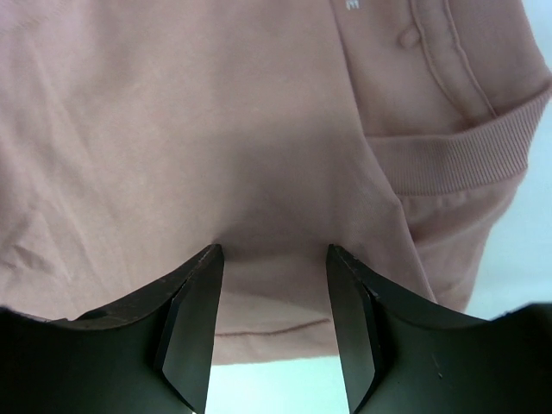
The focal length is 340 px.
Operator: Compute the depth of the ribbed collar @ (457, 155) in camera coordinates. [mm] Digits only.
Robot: 123
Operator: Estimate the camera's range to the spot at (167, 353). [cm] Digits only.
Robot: 7.6
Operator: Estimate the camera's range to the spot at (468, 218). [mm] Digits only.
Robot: 132
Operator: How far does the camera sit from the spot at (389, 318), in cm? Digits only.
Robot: 6.9
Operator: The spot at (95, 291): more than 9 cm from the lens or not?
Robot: Yes.
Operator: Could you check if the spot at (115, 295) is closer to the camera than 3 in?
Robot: No.
